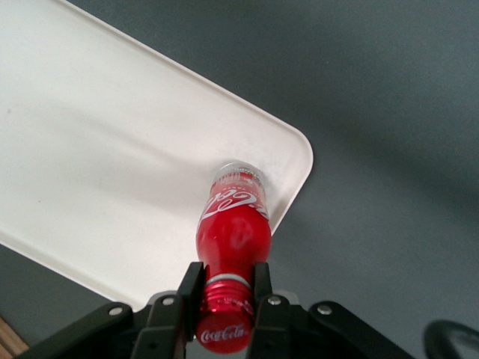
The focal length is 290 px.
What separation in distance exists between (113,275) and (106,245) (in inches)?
1.49

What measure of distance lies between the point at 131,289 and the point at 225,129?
0.214 metres

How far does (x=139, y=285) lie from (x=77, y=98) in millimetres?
216

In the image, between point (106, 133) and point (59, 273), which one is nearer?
point (106, 133)

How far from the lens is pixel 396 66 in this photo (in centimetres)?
27.9

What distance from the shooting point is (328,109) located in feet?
0.949

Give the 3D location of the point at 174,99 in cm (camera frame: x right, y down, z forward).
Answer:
(-7.0, -8.1, 29.3)

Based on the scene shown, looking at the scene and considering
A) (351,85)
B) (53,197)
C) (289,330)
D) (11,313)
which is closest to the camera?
(289,330)

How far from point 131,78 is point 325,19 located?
0.199 meters

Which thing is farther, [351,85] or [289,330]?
[351,85]

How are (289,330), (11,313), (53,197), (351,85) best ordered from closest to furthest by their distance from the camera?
(289,330) → (351,85) → (53,197) → (11,313)

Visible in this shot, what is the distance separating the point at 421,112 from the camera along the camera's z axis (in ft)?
0.939

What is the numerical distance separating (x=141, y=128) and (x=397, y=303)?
0.342 m

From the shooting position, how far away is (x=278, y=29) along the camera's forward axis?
278 millimetres

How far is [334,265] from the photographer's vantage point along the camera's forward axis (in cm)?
31.9

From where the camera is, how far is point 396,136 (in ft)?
0.955

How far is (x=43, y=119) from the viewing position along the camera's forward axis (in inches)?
11.88

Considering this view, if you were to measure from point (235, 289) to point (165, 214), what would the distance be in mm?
211

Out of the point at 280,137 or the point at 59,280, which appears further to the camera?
the point at 59,280

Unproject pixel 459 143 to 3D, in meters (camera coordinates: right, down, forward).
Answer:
(0.220, -0.037, 0.290)

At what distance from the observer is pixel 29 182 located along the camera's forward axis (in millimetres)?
314

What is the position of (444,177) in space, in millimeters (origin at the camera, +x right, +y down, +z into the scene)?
(210, -2, 297)

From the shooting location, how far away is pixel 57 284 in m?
0.337
